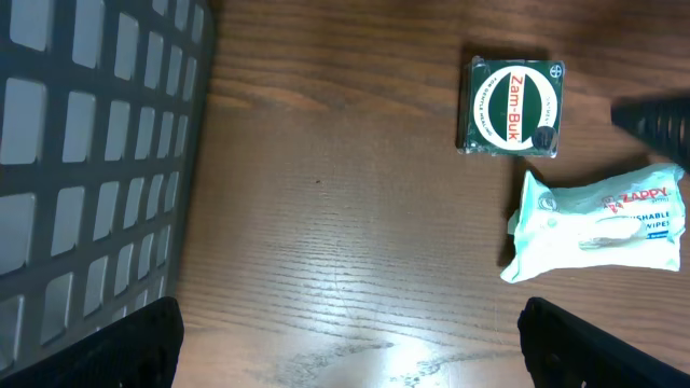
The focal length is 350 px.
What two moves in the plane at right angles to the fingers would put the TCP in line with the green Zam-Buk tin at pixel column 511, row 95, in millimeters? Reply in plain English.

Slide 110 millimetres right and 29 millimetres up.

remaining gripper advance to the pale green wipes pack, in millimeters? Reply in plain English.

Something like 124 millimetres.

Tell me whether the pale green wipes pack sits left of the fingers. True or false?

False

The green Zam-Buk tin: still ahead of the fingertips after they advance 300 millimetres in the direction they face? True or false?

False

